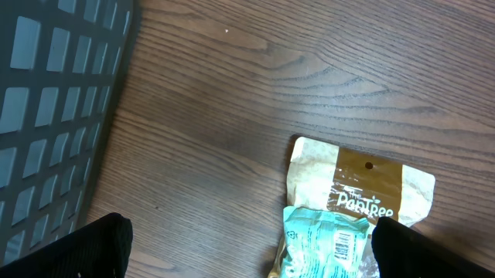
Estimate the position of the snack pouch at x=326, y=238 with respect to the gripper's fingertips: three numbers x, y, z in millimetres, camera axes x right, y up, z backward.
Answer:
74, -59, -141
